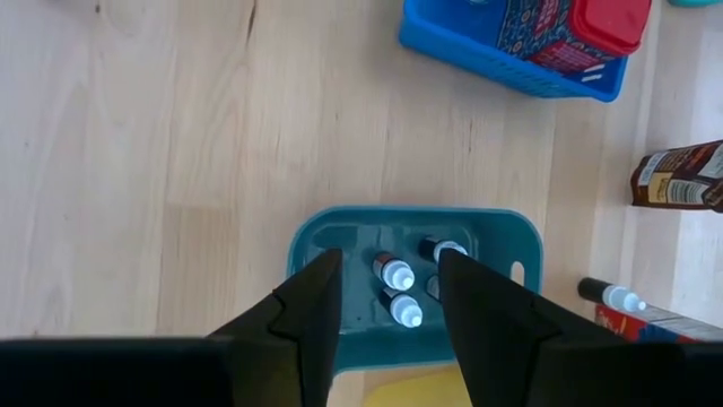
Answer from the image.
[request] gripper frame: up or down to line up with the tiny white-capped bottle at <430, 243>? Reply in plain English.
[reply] For pointing at the tiny white-capped bottle at <430, 243>, the required vertical shift in the gripper's own frame is down.
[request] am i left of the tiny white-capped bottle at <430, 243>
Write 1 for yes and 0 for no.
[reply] 1
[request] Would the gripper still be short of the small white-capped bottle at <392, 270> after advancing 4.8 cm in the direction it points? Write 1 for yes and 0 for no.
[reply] 1
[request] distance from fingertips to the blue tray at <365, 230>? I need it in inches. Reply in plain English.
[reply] Distance from the claw tips to the blue tray at <365, 230> is estimated at 5.9 in.
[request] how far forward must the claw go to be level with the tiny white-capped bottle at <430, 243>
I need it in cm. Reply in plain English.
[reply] Along the tool axis, the tiny white-capped bottle at <430, 243> sits beyond the tool tip by 13.7 cm.
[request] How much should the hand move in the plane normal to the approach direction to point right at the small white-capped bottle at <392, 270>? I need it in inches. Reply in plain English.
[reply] In the end effector's frame, pointing the fingers straight at the small white-capped bottle at <392, 270> calls for a shift of 0.4 in right and 2.5 in down.
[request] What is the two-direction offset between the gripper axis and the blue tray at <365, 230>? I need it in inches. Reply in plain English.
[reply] The alignment correction needed for the blue tray at <365, 230> in the tool frame is 0.3 in left and 2.1 in down.
